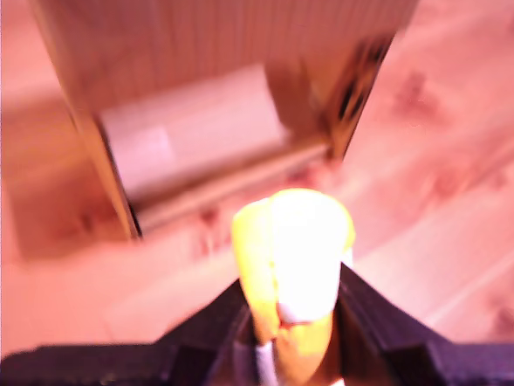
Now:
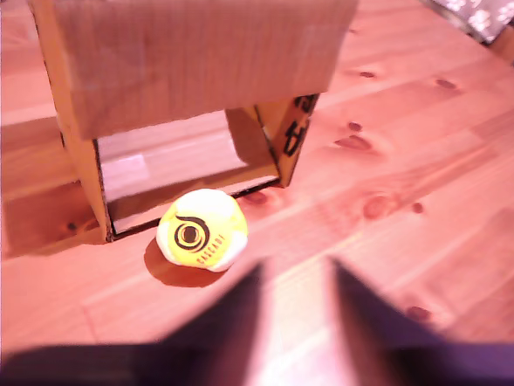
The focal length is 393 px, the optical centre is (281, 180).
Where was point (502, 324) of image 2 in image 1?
out of view
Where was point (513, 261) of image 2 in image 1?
out of view
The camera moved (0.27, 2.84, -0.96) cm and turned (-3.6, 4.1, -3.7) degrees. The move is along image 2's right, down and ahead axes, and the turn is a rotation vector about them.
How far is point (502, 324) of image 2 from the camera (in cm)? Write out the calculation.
Same point in image 1: out of view, so can't triangulate
Estimated depth ≈ 29.8 cm
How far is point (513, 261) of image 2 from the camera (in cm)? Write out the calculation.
Same point in image 1: out of view, so can't triangulate
Estimated depth ≈ 34.0 cm
